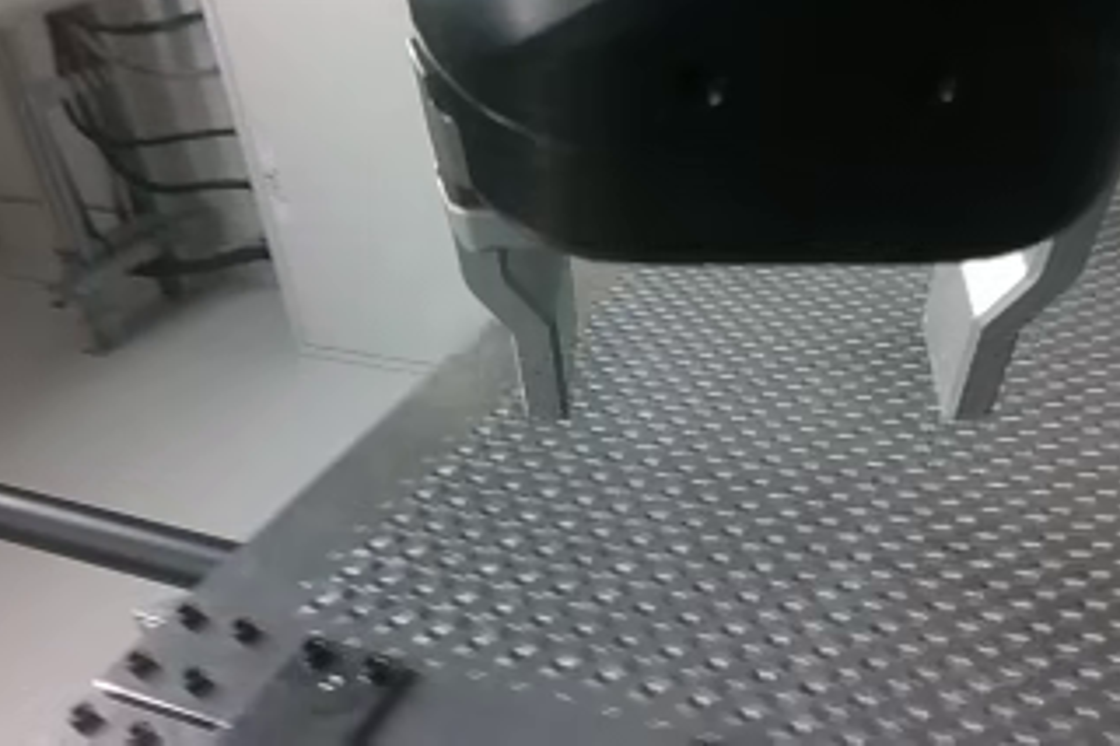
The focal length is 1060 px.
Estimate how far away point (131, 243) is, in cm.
219.3
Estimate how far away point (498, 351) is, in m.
0.661
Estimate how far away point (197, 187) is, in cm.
220.6
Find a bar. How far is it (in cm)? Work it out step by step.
Pixel: (61, 527)
Endpoints: (67, 555), (81, 501)
Size in pixels = √((81 - 67)² + (555 - 501)²) = 56 px
Physical size ≈ 2.9 cm
Depth = focal length · physical size / size in pixels = 1060 · 2.9 / 56 = 54.9 cm
